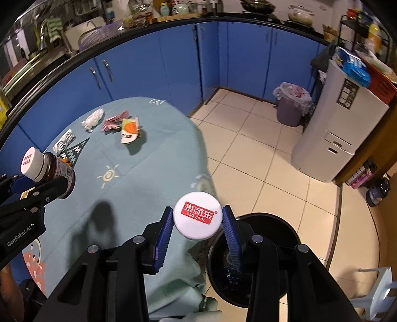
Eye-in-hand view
Need depth of the point at (x=156, y=241) from the camera. Report lengths in m. Answer in JSON.
Answer:
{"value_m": 0.073}
Depth of the point at (x=150, y=140) from the viewer (m)? Answer in JSON.
Answer:
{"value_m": 0.282}
From where this photo was taken, how far away is the black bin at (x=274, y=233) (m)? Answer in JSON.
Answer:
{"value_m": 0.345}
Along the optical axis, what's the offset from the point at (x=262, y=268) to the point at (x=187, y=244) (m)? Answer in JSON.
Answer:
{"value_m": 0.125}
I need to know if the white-lidded container at (x=197, y=218) is closer than 0.2 metres to the camera. Answer in JSON.
Answer:
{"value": true}
What's the camera depth reading for the point at (x=243, y=153) (m)? Answer in JSON.
Answer:
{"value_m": 0.995}
Determine whether the point at (x=169, y=278) is located at a distance greater than 0.064 metres from the camera. Answer in JSON.
Answer:
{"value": true}
